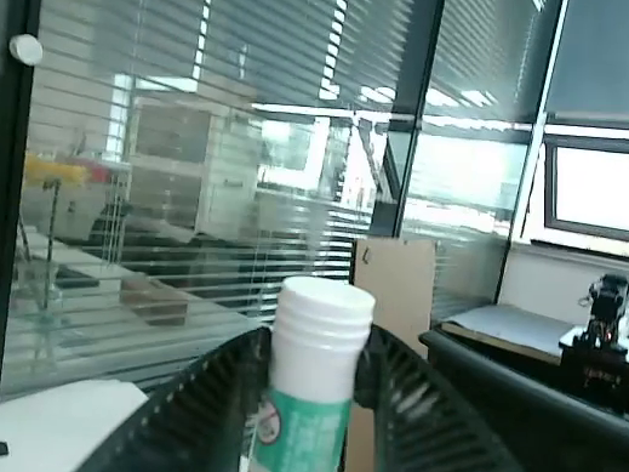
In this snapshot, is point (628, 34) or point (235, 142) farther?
point (628, 34)

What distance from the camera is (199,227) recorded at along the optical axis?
2.916 feet

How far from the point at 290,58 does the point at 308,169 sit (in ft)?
0.661

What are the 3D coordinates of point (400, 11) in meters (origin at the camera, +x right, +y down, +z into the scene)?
(0.185, -0.480, 1.187)

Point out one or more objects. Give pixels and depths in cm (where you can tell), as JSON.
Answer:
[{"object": "desk", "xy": [509, 322], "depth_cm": 159.8}, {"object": "window", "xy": [624, 198]}]

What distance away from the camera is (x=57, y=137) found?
693 mm

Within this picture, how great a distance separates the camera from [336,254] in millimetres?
1154

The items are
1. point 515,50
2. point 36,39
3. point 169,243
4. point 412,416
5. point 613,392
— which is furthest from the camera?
point 515,50

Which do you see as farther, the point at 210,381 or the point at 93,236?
the point at 93,236

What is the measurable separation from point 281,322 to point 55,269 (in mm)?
689

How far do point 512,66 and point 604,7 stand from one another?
16.71 inches

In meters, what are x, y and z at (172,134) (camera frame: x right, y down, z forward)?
(-0.208, -0.149, 0.814)

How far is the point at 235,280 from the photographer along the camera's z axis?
96.7 cm

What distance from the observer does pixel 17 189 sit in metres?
0.661

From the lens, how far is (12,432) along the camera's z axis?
622 millimetres

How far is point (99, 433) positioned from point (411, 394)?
25.21 inches

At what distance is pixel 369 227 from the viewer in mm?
1221

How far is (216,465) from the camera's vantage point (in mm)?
89
